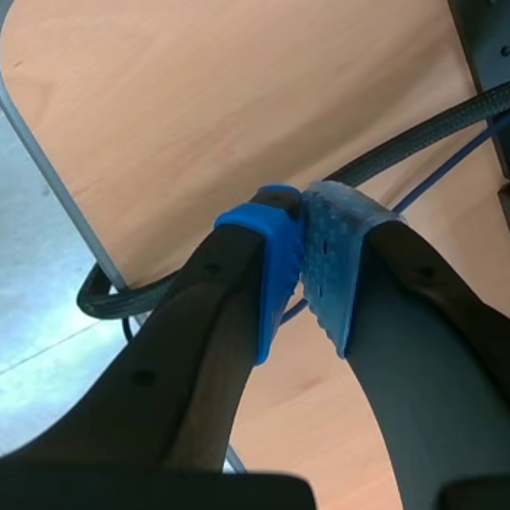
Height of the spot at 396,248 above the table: 0.230 m
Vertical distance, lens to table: 0.315 m
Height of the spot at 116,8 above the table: 0.000 m
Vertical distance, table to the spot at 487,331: 0.254 m
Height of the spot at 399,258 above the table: 0.233 m
